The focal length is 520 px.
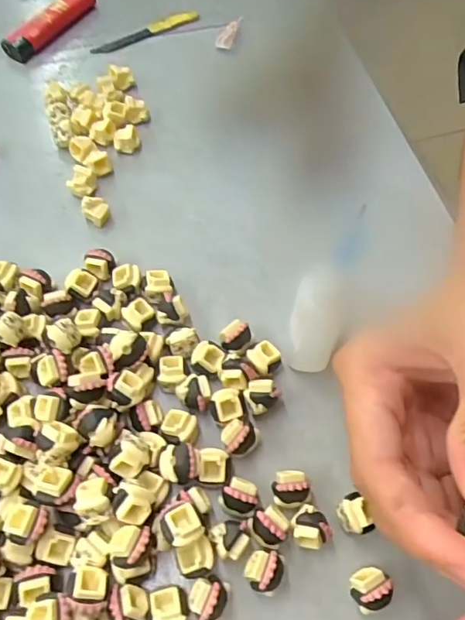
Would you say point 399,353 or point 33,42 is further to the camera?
point 33,42

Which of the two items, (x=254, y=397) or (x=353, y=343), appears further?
(x=254, y=397)

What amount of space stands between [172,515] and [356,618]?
3.37 inches

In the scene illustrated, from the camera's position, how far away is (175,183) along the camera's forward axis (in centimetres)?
31.3

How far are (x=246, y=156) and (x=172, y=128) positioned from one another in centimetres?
5.3

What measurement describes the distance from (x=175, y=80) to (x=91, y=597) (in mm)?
311

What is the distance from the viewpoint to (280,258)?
296 mm

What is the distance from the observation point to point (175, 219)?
11.85 inches

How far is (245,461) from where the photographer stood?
23.2 cm

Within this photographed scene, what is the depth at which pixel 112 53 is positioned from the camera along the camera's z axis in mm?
364

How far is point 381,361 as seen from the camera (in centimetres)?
18.0

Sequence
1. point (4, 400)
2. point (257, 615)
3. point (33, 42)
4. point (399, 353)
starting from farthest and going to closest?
point (33, 42), point (4, 400), point (257, 615), point (399, 353)

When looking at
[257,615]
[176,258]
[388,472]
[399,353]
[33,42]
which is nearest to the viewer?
[388,472]

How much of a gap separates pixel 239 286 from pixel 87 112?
0.482 ft

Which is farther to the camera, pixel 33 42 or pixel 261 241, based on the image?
pixel 33 42

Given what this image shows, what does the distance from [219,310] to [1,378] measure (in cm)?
11.0

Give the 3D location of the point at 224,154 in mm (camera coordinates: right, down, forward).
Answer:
(-5, -96, 323)

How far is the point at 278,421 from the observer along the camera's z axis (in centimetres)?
24.4

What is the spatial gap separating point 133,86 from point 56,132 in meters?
0.066

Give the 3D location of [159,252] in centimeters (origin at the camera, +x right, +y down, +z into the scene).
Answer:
(-4.1, -3.2, 29.0)

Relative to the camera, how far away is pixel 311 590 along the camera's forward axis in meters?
0.210

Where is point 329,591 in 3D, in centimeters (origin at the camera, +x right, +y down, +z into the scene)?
(4.0, 11.5, 21.0)

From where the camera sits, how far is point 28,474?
210 mm
